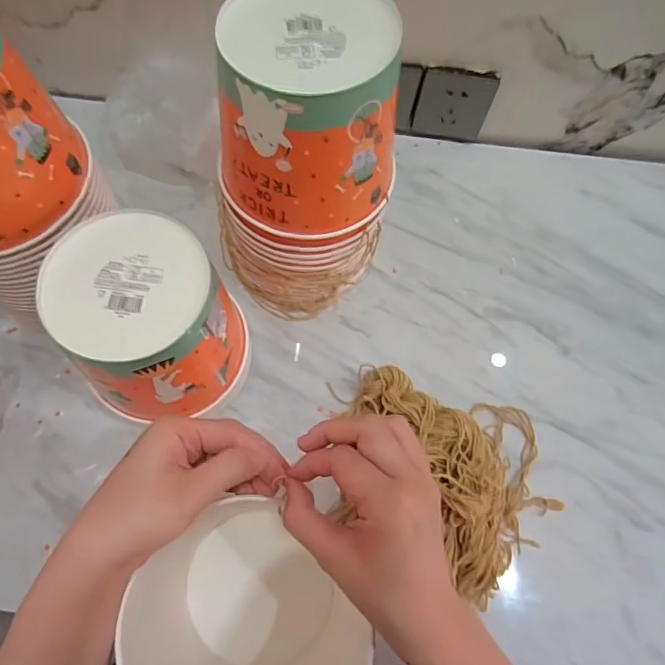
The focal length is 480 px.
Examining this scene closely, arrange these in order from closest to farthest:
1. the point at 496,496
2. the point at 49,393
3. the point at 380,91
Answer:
the point at 380,91, the point at 496,496, the point at 49,393

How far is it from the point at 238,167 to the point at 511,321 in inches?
13.36

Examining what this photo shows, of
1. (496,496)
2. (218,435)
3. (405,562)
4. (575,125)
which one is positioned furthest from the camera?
(575,125)

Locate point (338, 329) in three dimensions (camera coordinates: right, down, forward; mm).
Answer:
(5, -2, 537)

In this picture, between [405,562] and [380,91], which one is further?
[380,91]

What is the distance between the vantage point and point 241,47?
338mm

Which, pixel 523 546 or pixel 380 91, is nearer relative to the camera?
pixel 380 91

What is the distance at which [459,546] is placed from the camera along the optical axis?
0.42 meters

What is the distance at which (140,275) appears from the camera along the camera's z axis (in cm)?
36.8

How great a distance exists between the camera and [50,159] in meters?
0.36

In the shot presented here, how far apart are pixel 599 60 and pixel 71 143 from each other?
53.9 centimetres

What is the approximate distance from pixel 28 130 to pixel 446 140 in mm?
490

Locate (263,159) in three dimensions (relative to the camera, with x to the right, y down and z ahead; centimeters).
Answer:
(-5.4, -13.2, 37.1)

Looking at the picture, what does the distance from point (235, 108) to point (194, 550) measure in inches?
14.51

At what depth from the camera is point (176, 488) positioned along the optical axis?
0.27m

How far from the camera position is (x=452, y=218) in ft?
1.96

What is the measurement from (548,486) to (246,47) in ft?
1.52

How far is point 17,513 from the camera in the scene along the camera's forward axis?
431 mm

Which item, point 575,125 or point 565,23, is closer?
point 565,23

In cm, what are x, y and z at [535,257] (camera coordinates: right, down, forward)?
(23.6, -8.7, 58.8)

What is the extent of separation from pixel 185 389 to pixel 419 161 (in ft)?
1.37

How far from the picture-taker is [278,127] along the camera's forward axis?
13.33 inches

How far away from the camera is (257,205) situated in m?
0.41
